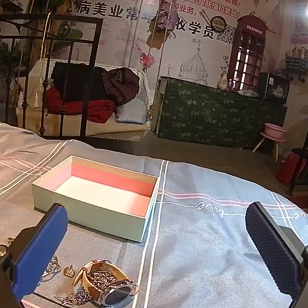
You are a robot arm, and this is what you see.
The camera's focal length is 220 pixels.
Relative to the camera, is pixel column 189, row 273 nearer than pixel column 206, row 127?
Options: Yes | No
Yes
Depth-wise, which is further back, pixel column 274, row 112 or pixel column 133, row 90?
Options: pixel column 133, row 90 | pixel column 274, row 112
pixel column 274, row 112
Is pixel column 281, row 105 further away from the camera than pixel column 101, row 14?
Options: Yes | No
Yes
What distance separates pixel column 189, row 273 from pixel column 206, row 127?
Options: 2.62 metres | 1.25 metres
2.62 metres
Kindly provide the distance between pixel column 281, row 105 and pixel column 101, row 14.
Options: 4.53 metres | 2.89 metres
2.89 metres
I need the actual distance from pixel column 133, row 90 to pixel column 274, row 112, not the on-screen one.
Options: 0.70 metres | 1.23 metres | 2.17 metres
2.17 metres
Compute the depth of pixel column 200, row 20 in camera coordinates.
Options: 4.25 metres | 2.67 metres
2.67 metres
